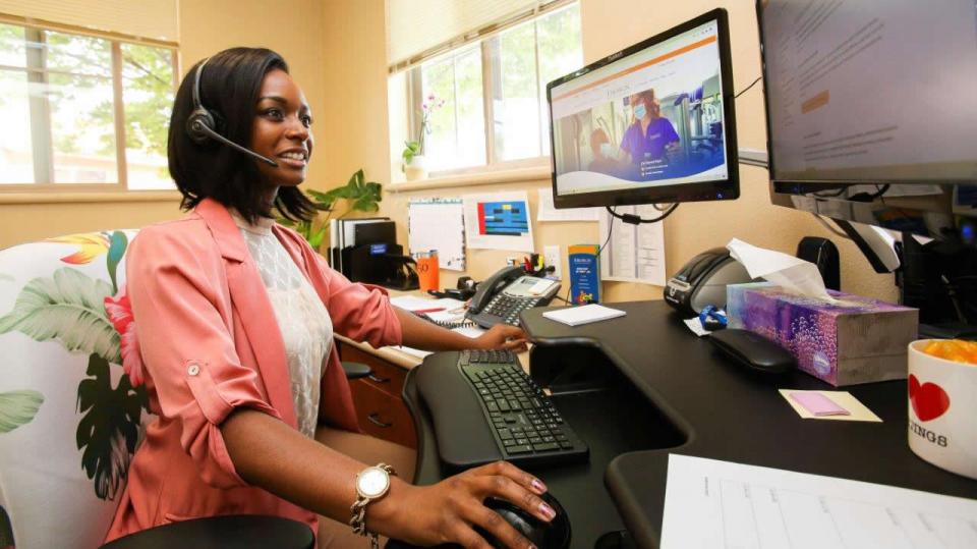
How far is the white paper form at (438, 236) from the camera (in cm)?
219.9
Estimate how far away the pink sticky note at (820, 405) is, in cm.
57.0
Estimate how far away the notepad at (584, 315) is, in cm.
104.0
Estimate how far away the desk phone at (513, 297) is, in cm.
151.9
